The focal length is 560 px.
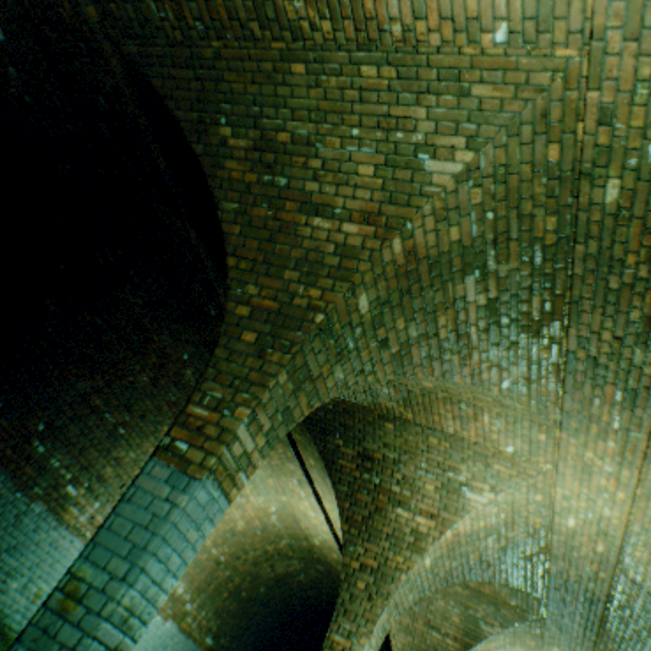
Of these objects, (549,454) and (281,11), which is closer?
(281,11)

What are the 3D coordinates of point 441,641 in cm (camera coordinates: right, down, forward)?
(228, 581, 1167)

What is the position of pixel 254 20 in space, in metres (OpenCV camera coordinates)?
(-0.55, -2.37, 4.11)

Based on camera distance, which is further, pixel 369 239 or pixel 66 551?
pixel 66 551

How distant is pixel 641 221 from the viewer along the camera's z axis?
3.65m

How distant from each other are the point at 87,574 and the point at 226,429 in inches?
43.2

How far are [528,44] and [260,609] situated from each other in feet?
50.6

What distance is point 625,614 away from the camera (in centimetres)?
850

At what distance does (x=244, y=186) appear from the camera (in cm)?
485

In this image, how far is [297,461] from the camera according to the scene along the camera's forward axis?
33.7ft

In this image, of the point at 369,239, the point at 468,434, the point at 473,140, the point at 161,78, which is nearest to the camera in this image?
the point at 473,140

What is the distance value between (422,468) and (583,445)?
7.99ft

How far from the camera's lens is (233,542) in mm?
13409

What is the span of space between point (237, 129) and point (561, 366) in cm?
371

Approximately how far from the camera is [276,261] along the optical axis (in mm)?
4672

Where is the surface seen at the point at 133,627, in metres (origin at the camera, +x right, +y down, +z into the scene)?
(-1.10, 1.72, 3.82)

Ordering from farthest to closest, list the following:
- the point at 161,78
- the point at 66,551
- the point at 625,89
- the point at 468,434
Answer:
the point at 66,551 → the point at 468,434 → the point at 161,78 → the point at 625,89

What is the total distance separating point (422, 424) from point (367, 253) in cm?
376

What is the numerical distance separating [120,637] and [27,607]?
7.16 metres

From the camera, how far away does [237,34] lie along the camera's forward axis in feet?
14.1

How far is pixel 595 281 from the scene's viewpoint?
4.24 metres

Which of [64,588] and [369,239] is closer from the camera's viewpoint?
[64,588]

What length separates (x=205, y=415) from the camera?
14.1 ft
